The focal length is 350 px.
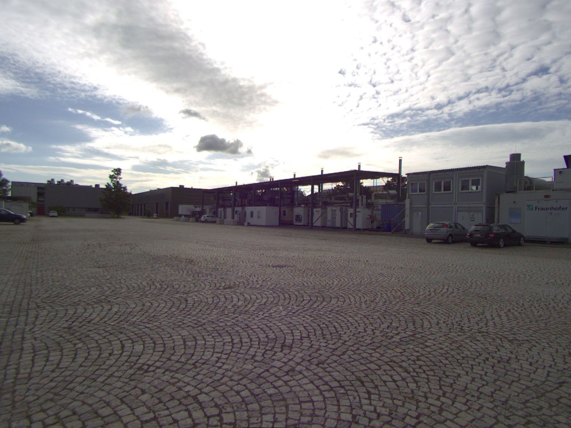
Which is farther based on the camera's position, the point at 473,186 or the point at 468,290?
the point at 473,186

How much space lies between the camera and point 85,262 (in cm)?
939

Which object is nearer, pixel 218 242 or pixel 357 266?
pixel 357 266

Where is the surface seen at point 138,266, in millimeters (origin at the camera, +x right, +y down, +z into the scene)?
(-3832, 1314, 8947)

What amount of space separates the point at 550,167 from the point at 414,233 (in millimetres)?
10618

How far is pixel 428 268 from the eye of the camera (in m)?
9.70

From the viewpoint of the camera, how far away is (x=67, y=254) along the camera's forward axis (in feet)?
36.9

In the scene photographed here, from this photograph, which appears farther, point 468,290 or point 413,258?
point 413,258

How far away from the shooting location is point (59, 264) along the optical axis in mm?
9006

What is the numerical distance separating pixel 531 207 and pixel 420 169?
32.1 ft

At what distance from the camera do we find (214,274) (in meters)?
8.12

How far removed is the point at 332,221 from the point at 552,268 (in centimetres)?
3684

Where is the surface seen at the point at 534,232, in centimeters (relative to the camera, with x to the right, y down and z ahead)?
(1818, 131, 2660)

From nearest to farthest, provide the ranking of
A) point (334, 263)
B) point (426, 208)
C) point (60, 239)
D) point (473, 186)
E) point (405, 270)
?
1. point (405, 270)
2. point (334, 263)
3. point (60, 239)
4. point (426, 208)
5. point (473, 186)

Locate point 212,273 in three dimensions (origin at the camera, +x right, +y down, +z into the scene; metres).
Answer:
(-1.68, 1.31, 7.94)

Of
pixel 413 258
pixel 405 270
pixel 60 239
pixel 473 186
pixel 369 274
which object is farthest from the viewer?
pixel 473 186

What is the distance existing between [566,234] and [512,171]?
223 inches

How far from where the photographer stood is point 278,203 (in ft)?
179

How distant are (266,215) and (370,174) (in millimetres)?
16846

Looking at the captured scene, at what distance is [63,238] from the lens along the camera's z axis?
1768 centimetres

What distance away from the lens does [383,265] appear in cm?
983

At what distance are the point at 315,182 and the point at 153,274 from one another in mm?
52394

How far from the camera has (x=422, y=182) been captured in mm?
36292
